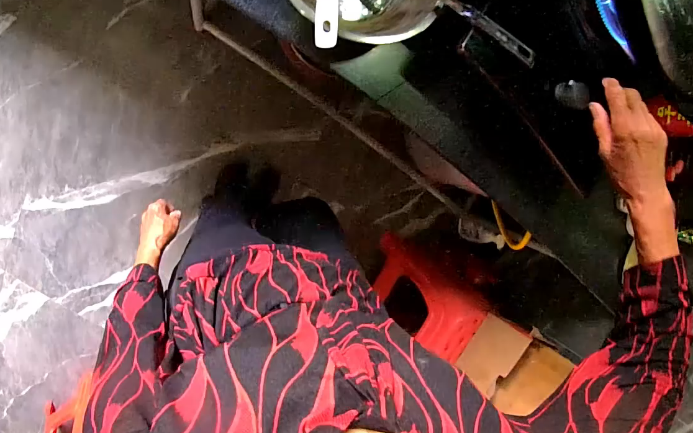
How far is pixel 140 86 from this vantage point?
102.9cm

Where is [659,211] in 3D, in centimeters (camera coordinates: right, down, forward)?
(32.2, -0.2, 29.4)

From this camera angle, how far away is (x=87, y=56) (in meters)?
0.936

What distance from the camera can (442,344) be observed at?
1.022 meters

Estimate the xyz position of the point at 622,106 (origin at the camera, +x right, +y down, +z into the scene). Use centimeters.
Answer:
(27.1, -10.5, 29.0)

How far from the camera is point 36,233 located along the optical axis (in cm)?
98.1

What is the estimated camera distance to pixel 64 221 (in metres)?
1.024

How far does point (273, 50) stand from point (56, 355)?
141.4 cm

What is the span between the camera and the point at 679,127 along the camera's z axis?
0.633 metres

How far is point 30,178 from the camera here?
953mm

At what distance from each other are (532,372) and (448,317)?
0.325 m

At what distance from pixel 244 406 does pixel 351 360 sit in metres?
0.082

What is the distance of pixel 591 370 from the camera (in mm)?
318

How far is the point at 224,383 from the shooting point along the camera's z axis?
0.234m

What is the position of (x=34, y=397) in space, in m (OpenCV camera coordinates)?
(-1.439, 0.860, 1.175)

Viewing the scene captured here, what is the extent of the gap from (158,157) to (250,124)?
1.050ft
